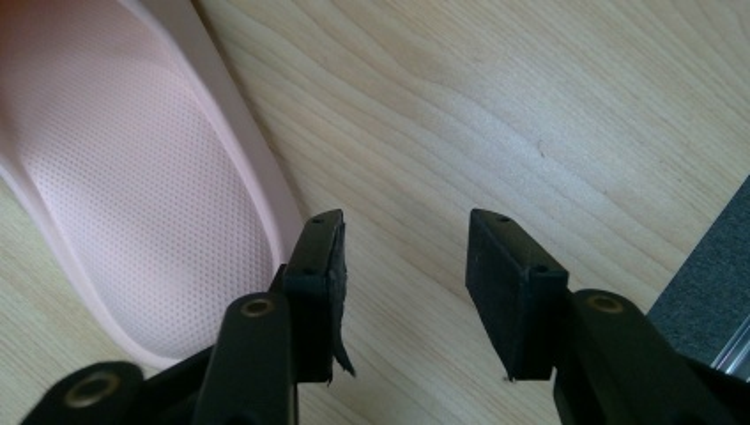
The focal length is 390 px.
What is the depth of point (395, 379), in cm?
16.5
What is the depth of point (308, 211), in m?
0.17
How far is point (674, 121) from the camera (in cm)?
17.2
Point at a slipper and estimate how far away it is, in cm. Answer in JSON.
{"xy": [142, 172], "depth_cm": 14.4}
